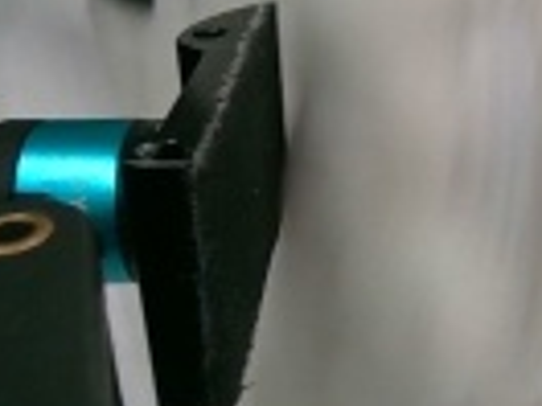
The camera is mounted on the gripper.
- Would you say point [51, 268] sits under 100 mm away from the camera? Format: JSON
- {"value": true}
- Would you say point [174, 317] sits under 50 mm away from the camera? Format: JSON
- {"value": false}
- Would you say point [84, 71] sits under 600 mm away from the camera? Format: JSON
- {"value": true}
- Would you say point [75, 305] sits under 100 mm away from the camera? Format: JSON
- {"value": true}
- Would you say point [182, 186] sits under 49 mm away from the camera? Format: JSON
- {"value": false}
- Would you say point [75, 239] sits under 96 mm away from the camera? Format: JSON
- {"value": true}
